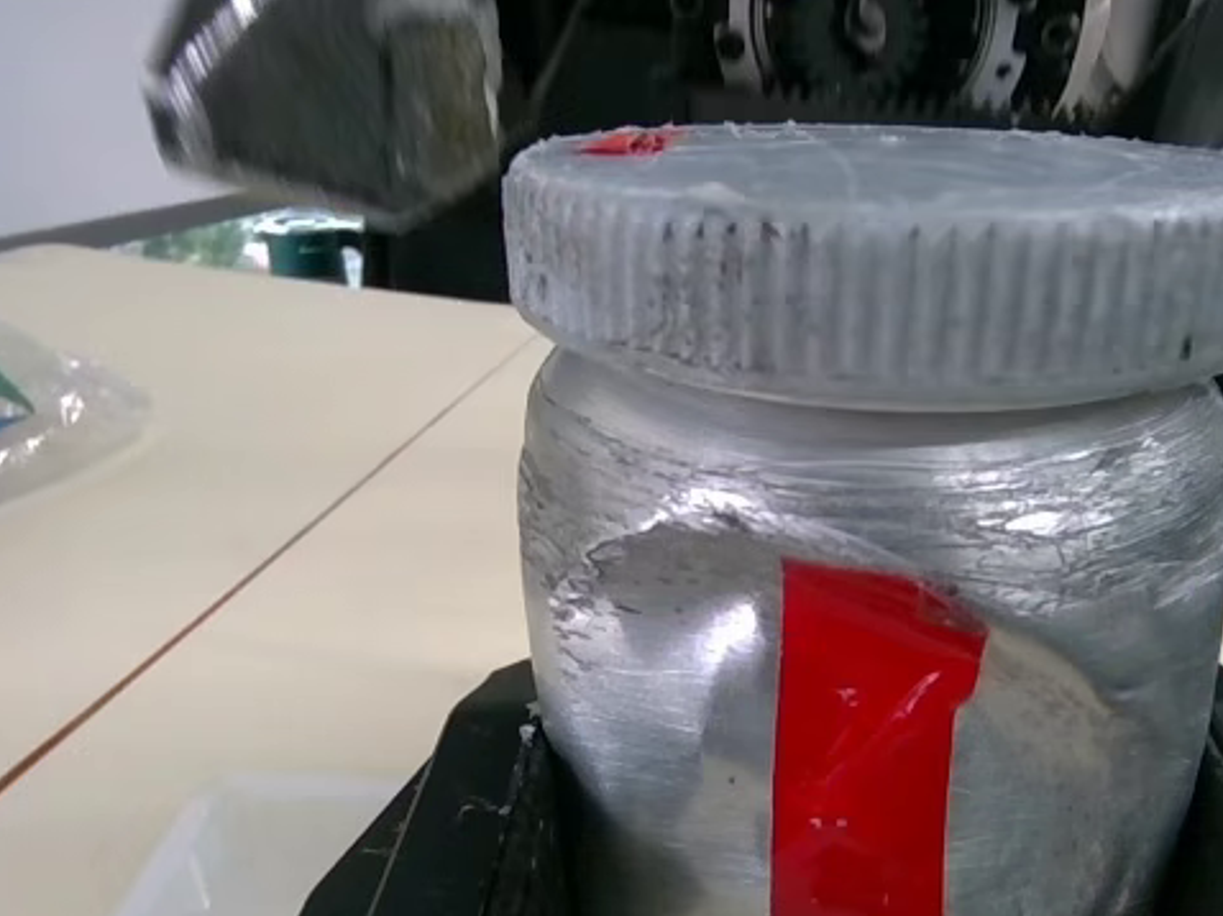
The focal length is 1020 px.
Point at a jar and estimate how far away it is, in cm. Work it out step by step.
Pixel: (873, 825)
Edges: (536, 665), (1214, 665)
Size in pixels = 1214 - 536 = 678 px
Physical size ≈ 4.5 cm
Depth = focal length × physical size / size in pixels = 1020 × 4.5 / 678 = 6.8 cm
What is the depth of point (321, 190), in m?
0.069
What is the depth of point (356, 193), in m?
0.071
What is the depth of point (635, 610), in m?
0.063
